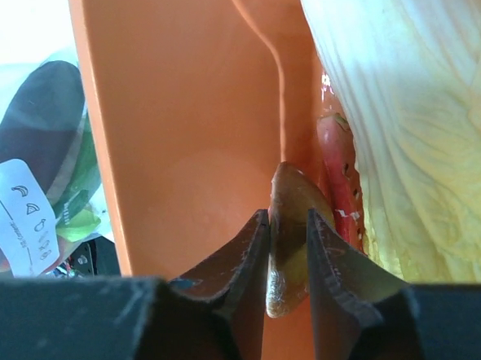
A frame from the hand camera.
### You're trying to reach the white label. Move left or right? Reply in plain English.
Left, no doubt.

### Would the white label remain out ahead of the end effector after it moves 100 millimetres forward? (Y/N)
N

